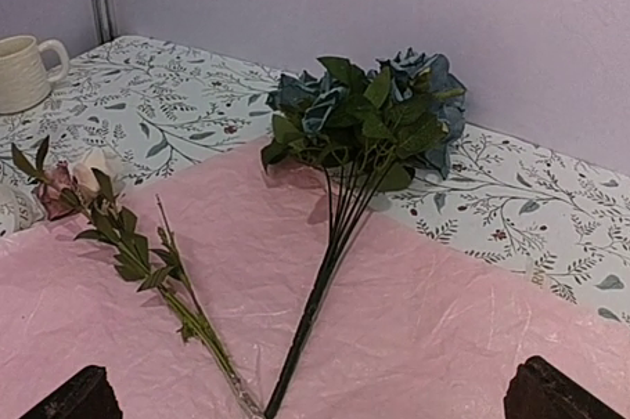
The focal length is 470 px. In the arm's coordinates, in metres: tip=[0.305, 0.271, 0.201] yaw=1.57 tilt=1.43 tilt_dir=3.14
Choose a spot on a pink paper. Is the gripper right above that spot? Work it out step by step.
Pink paper: at (423, 336)
Where the gripper would land: below the image
Error right in the image ≈ 0.083 m
Error up in the image ≈ 0.140 m
Image right, in the arm's axes = (cos(yaw), sin(yaw)) = (cos(1.57), sin(1.57)) = (0.001, 1.000)
Image up, in the arm's axes = (-sin(yaw), cos(yaw)) = (-1.000, 0.001)
Move = error right × image right + error up × image up = 0.083 × (0.001, 1.000) + 0.140 × (-1.000, 0.001) = (-0.140, 0.083) m
New position = tip + move = (0.305, 0.271) + (-0.140, 0.083) = (0.165, 0.354) m
Length of the move = √((-0.140)² + 0.083²) = 0.163 m
Lined up (within 0.02 m)? 0.163 ≥ 0.02, so no
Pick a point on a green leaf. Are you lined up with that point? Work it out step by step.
Green leaf: at (377, 93)
Where the gripper would land: below the image
Error right in the image ≈ 0.072 m
Error up in the image ≈ 0.368 m
Image right, in the arm's axes = (cos(yaw), sin(yaw)) = (cos(1.57), sin(1.57)) = (0.001, 1.000)
Image up, in the arm's axes = (-sin(yaw), cos(yaw)) = (-1.000, 0.001)
Move = error right × image right + error up × image up = 0.072 × (0.001, 1.000) + 0.368 × (-1.000, 0.001) = (-0.368, 0.072) m
New position = tip + move = (0.305, 0.271) + (-0.368, 0.072) = (-0.063, 0.343) m
Length of the move = √((-0.368)² + 0.072²) = 0.375 m
Lined up (within 0.02 m)? 0.375 ≥ 0.02, so no
